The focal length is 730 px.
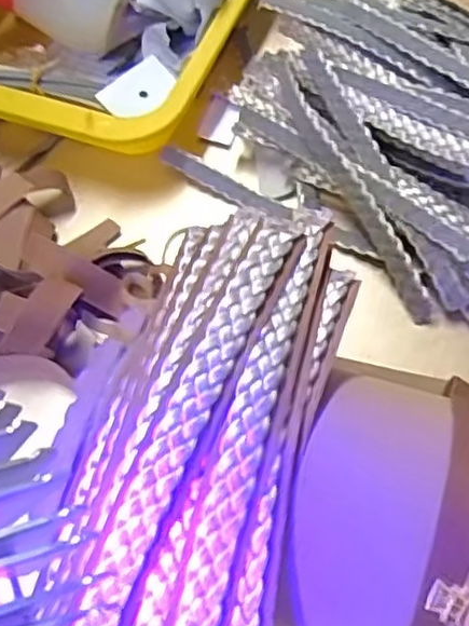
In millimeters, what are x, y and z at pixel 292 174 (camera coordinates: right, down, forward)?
(34, -81, 425)

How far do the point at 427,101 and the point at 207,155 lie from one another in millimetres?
139

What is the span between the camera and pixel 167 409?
0.228 m

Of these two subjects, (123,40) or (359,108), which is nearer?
(359,108)

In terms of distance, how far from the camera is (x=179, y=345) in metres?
0.245

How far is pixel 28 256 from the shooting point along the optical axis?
1.290 feet

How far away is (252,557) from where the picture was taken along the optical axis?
22.7 centimetres

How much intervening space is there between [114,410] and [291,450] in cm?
6.0

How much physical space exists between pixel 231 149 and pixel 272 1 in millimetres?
96

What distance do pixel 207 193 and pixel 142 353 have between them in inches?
7.92

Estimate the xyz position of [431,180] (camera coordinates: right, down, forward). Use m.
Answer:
(0.109, -0.073, 0.407)

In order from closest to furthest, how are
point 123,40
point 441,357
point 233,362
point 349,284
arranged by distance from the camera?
point 233,362 < point 349,284 < point 441,357 < point 123,40

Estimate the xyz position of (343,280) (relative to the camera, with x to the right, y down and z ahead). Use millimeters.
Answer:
(41, -12, 278)

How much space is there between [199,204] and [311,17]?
0.132 meters

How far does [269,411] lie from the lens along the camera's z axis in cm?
23.5

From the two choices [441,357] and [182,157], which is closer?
[441,357]

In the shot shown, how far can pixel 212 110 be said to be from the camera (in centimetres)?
47.0

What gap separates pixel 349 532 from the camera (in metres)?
0.245

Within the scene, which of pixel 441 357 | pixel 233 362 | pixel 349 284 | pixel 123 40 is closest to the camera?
pixel 233 362

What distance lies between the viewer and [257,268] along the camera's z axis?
0.848 ft

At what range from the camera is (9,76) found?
1.441 feet

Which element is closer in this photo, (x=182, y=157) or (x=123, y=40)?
(x=182, y=157)

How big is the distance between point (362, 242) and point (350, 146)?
0.181 ft
